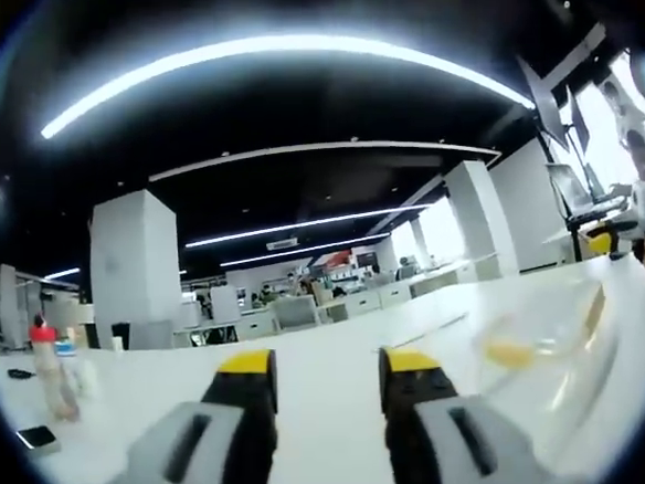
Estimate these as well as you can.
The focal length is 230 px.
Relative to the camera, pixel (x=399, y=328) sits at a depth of 64.0 cm.
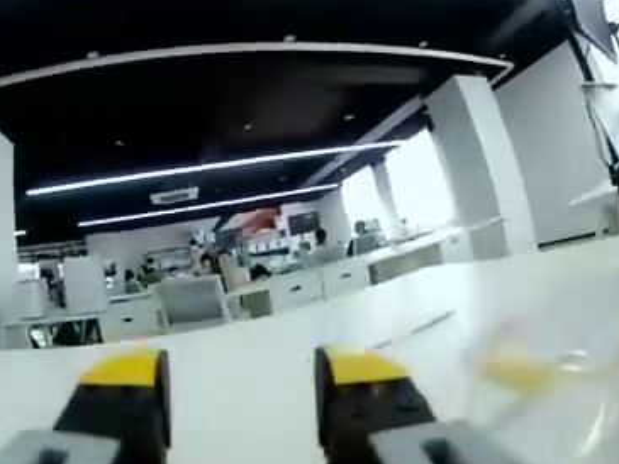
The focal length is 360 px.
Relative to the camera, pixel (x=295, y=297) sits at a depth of 246.5 cm.
